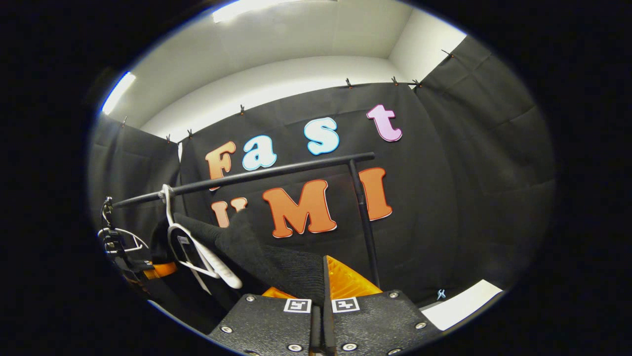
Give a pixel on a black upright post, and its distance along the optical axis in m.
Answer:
(363, 217), 0.347 m

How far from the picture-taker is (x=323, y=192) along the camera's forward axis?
0.880m

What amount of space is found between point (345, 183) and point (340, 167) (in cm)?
10.6

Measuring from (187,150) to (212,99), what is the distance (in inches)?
25.59

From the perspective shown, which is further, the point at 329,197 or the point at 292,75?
the point at 292,75

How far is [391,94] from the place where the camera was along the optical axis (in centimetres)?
91.4

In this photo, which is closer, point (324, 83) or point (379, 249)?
point (379, 249)

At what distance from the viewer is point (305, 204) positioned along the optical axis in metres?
0.881

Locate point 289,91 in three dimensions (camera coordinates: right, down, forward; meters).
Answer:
(-0.227, -0.823, 1.056)

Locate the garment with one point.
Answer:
[276, 267]

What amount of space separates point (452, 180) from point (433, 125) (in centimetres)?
46.1

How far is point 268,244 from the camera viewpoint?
0.889 meters

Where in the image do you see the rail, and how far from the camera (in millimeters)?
(247, 175), 295 millimeters

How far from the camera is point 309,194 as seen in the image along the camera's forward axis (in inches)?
34.84

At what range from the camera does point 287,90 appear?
1.062 meters

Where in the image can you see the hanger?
[197, 252]

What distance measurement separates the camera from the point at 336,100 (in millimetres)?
951

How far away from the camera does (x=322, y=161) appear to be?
0.336 meters

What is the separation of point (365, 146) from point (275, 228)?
30.56 inches

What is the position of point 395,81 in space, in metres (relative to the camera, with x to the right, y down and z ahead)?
(0.638, -0.937, 0.914)
